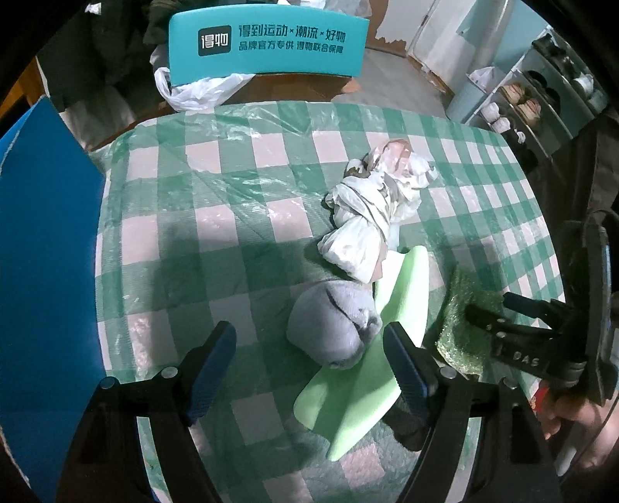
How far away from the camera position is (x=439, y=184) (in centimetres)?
23.3

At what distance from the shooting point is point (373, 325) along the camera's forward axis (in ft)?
0.432

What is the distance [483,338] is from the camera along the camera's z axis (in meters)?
0.177

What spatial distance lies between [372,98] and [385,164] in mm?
936

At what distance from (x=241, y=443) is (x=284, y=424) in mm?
34

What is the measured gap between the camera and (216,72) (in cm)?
26.7

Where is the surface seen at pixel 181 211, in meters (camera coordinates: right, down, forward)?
(-0.093, -0.037, 0.155)

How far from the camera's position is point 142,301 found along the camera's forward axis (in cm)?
12.7

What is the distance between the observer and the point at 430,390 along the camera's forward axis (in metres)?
0.064

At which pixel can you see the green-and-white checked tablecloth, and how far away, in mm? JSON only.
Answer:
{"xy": [217, 217], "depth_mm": 164}

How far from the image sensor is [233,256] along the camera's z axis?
0.526ft

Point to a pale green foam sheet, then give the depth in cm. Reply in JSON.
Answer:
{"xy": [368, 379], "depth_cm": 12.8}

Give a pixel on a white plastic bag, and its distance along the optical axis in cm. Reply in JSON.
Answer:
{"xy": [197, 91], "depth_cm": 27.3}

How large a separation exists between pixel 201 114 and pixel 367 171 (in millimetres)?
160

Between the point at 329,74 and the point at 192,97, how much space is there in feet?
0.816

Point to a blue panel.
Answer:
(47, 271)

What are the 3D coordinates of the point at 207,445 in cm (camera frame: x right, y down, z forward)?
(-6.7, 12.2, 11.1)

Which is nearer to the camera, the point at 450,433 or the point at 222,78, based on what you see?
the point at 450,433

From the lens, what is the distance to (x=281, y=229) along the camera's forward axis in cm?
17.6

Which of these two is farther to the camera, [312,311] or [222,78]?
[222,78]

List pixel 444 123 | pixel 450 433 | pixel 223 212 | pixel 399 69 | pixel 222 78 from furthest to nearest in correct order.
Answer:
pixel 399 69
pixel 222 78
pixel 444 123
pixel 223 212
pixel 450 433
